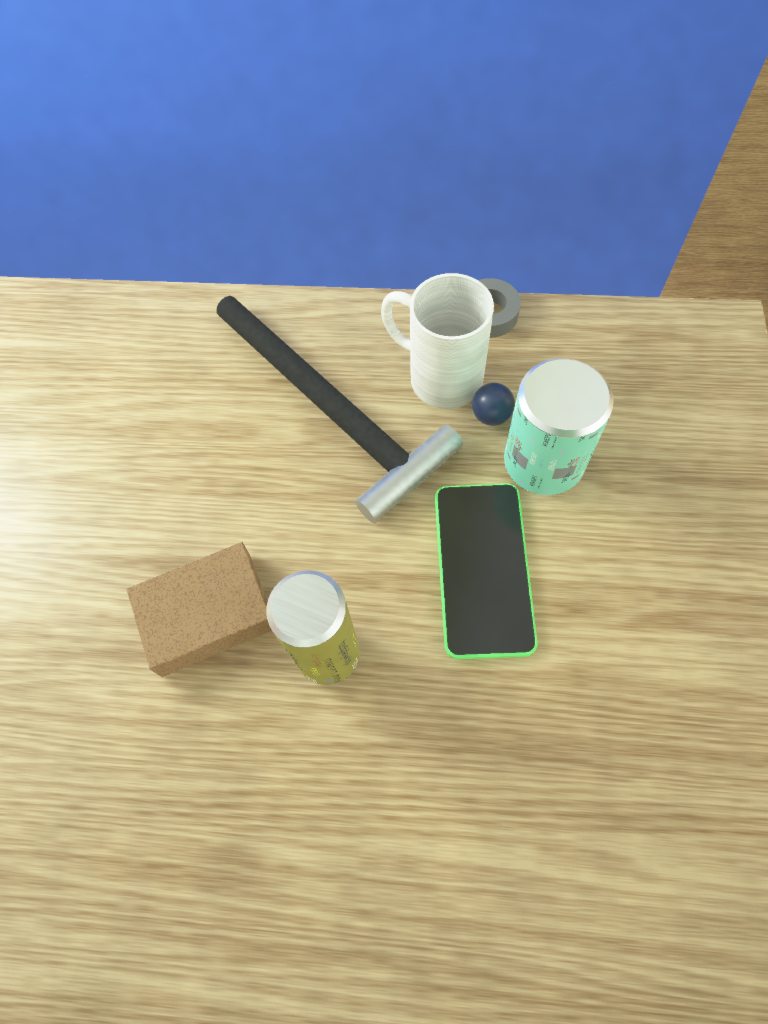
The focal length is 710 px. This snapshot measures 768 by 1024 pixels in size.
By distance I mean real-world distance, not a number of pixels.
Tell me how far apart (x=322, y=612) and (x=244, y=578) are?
5.64 inches

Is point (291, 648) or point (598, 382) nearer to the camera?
point (291, 648)

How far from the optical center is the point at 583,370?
56.6 centimetres

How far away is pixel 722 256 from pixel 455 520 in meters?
1.47

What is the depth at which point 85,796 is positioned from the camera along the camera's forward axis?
0.55 metres

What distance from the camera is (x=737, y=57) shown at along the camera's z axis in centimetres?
77.0

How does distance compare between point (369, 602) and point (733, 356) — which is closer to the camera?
point (369, 602)

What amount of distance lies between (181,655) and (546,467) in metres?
0.33

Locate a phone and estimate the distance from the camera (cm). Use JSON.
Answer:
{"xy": [484, 572], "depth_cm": 60.6}

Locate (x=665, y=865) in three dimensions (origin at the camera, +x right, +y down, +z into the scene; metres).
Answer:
(0.204, 0.256, 0.516)

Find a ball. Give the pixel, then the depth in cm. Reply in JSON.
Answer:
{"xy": [493, 404], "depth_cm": 64.2}

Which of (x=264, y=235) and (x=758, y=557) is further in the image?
(x=264, y=235)

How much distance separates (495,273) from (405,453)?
0.57 metres

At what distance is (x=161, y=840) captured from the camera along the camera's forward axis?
1.762 ft

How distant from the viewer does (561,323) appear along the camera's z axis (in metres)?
0.72

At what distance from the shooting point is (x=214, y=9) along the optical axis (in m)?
0.77

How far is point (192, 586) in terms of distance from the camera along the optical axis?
587mm

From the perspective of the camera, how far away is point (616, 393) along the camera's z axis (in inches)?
26.95

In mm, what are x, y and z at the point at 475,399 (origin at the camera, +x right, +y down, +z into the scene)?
(84, -103, 653)
